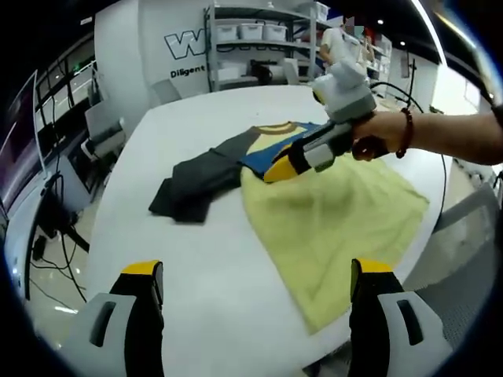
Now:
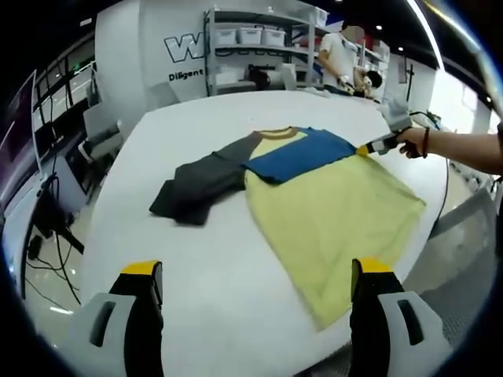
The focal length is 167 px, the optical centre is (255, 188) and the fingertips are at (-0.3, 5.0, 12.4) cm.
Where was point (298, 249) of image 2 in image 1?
[293, 248]
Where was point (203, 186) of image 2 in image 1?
[200, 184]
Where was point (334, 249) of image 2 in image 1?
[330, 248]
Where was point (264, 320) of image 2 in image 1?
[260, 321]
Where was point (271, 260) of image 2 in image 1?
[266, 259]
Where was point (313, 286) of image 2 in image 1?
[307, 287]
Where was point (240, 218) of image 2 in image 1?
[236, 216]
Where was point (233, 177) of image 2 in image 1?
[230, 173]
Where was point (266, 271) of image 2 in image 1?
[262, 270]
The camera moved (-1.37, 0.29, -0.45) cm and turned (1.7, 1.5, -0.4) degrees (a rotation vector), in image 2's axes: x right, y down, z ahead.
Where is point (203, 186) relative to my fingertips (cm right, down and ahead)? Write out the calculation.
Match in image 1: (200, 184)
Lens distortion: small
With the camera's turn undone = (200, 184) rotated by (-1.7, -1.5, 0.4) degrees = (195, 189)
Shift in x = 195 − 203 = -8 px, too small to triangulate
Depth by eye ≈ 26.9 cm
Right of the camera ≈ -8.6 cm
Down from the camera ≈ -0.3 cm
From the fingertips = (right, down, depth) − fingertips = (-8.6, -0.3, 26.9) − (-0.3, 5.0, 12.4) = (-8.3, -5.3, 14.5) cm
Between the fingers? no
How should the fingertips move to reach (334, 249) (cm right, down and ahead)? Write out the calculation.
Match in image 1: (330, 248)
Lens distortion: too large to triangulate
Depth by eye ≈ 19.2 cm
Right of the camera ≈ 10.5 cm
Down from the camera ≈ 8.0 cm
From the fingertips = (right, down, depth) − fingertips = (10.5, 8.0, 19.2) − (-0.3, 5.0, 12.4) = (10.8, 3.0, 6.8) cm
Between the fingers? no
